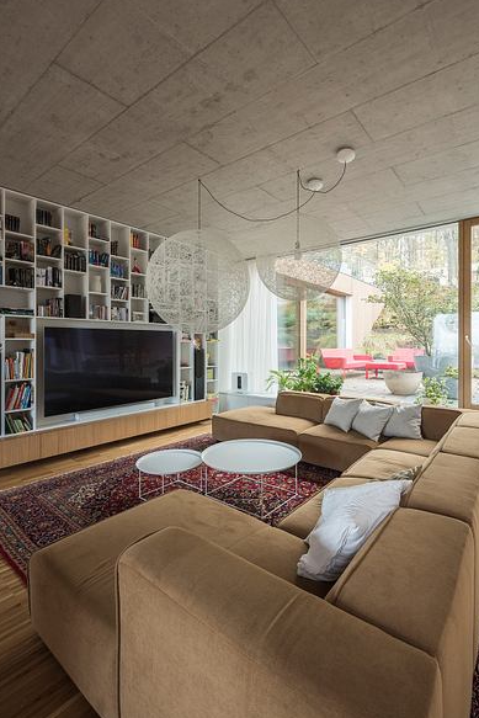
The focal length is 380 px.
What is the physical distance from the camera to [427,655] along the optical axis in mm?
723

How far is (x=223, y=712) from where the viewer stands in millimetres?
816

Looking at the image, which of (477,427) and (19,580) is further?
(477,427)

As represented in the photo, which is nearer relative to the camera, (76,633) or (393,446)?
(76,633)

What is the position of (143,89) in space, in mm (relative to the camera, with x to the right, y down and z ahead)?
(-528, -1494, 2113)

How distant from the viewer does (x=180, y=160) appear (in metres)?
2.94

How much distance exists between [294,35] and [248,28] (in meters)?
0.22

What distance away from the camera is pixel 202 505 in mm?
2033

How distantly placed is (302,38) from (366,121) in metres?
0.81

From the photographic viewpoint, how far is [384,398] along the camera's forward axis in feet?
16.3

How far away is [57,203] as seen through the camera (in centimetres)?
408

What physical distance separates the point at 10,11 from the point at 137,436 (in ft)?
13.5

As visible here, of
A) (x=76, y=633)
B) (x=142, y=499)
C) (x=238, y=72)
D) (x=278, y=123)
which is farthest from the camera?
(x=142, y=499)

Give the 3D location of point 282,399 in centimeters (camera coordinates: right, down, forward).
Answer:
(51, 46, 444)

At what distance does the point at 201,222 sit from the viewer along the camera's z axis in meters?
4.34

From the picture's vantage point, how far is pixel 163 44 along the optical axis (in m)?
1.79

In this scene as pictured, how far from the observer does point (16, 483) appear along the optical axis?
345 centimetres

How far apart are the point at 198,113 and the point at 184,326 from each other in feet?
4.56

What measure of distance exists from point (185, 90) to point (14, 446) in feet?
10.9

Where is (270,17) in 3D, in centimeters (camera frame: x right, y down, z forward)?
(14, -148, 162)

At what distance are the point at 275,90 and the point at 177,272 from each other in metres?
1.23

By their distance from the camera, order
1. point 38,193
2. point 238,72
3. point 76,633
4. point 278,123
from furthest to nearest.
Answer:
point 38,193 > point 278,123 > point 238,72 > point 76,633

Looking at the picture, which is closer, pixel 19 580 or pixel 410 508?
pixel 410 508
